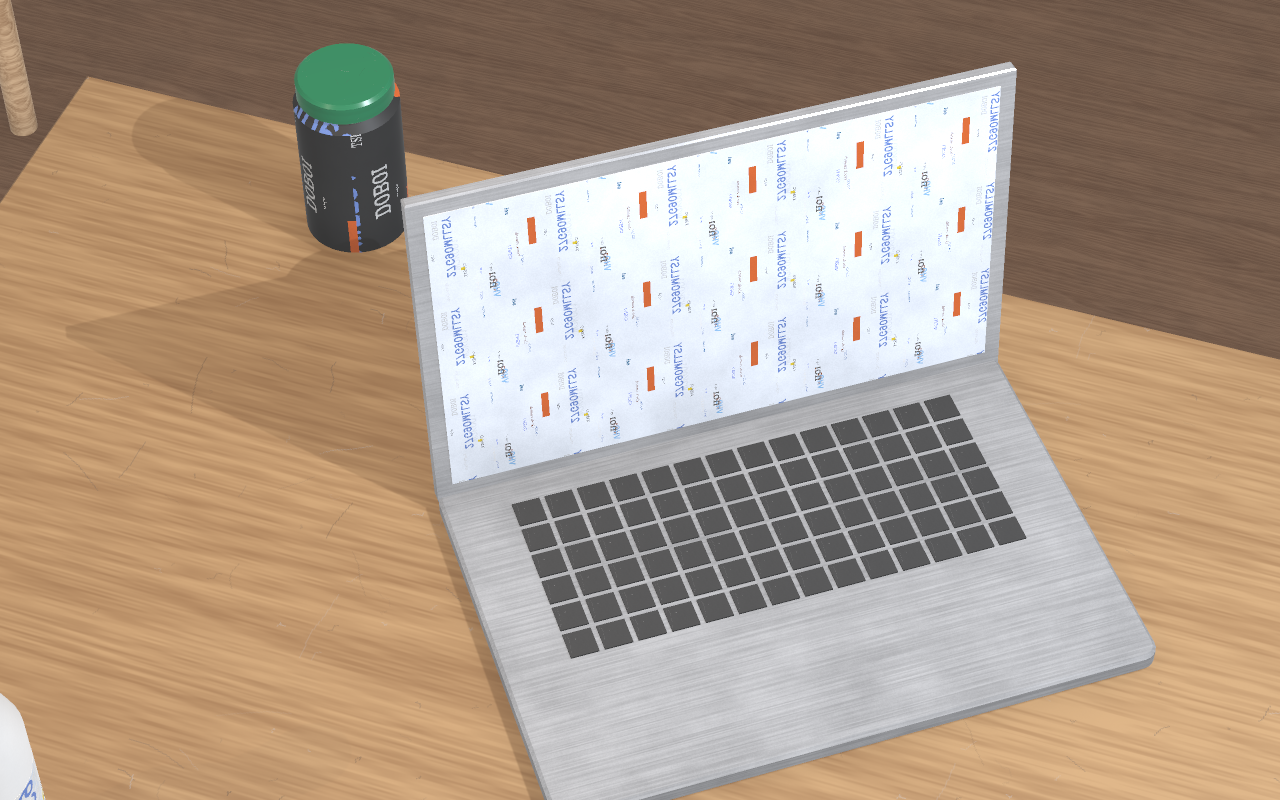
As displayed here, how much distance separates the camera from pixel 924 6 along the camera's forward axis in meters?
3.05

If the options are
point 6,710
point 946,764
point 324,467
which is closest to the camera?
point 6,710

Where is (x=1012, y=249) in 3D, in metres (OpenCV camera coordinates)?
(0.370, -0.149, 2.802)

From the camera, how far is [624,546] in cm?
155.1

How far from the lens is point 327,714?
1.49 metres

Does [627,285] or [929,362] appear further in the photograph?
[929,362]

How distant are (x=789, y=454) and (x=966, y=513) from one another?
0.11m

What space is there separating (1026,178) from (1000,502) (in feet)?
4.40

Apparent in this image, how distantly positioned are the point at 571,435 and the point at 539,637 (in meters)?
0.13

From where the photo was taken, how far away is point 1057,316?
1684 millimetres

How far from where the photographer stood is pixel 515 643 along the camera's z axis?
1508 mm

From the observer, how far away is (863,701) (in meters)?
1.48

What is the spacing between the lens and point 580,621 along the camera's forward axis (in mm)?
1517

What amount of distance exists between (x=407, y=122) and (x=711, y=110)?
1.036 feet

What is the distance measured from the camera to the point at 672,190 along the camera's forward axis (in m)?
1.49

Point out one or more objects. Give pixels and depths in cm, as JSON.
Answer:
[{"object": "jar", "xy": [350, 147], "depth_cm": 164.5}]

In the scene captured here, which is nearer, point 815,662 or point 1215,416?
point 815,662

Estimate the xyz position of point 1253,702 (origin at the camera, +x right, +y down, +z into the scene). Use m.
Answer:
(0.326, 0.161, 1.498)
